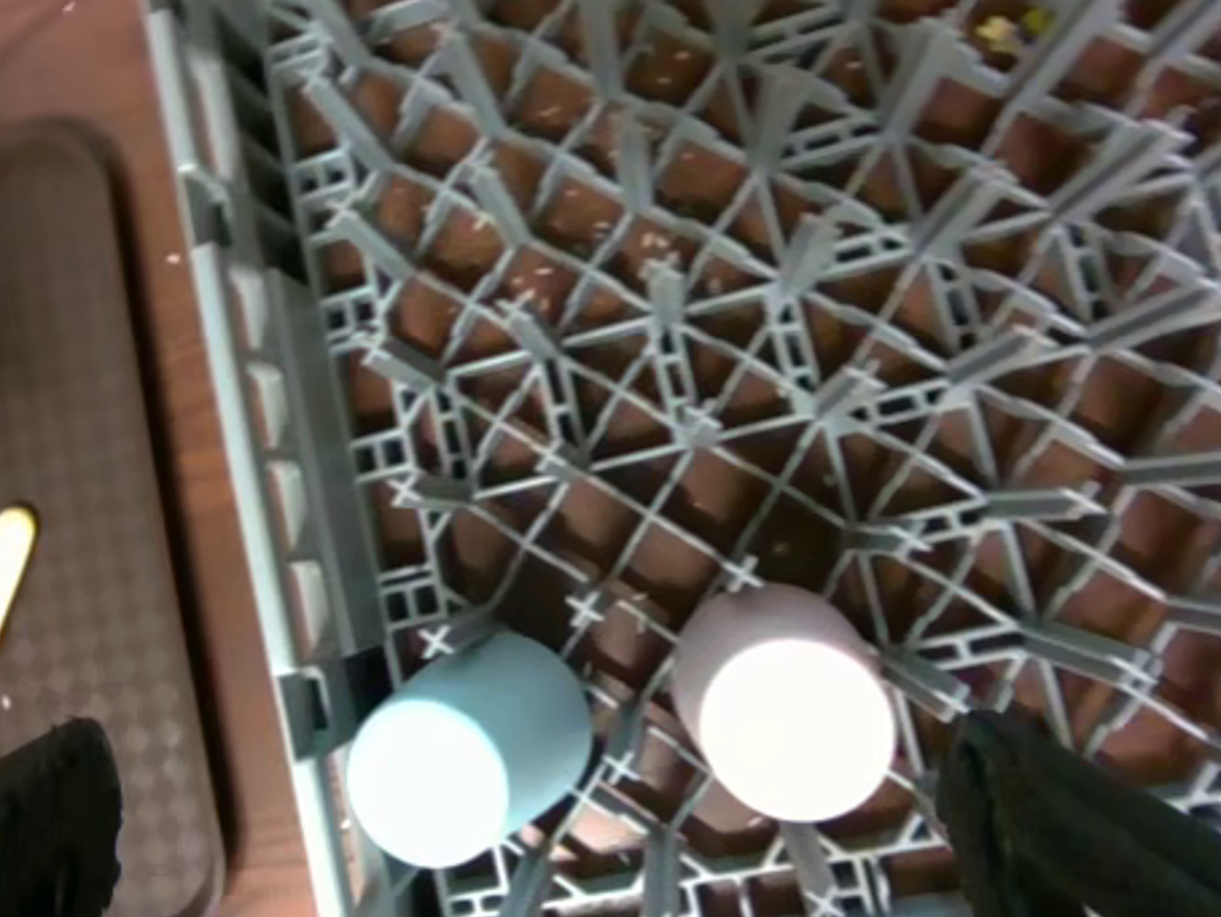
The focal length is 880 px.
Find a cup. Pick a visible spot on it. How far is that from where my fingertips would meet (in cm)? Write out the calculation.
Where the fingertips would meet: pixel (511, 792), depth ≈ 9.5 cm
Cup: pixel (471, 748), depth ≈ 28.1 cm
Forward = object depth - fingertip depth = 28.1 - 9.5 = 18.6 cm
Right of the fingertips ≈ -1.3 cm
Down from the fingertips ≈ 5.4 cm
Total distance = √(forward² + right² + down²) = √(18.6² + (-1.3)² + 5.4²) = 19.4 cm
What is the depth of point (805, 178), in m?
0.364
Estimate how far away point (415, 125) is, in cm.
39.8
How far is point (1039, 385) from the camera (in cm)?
34.2
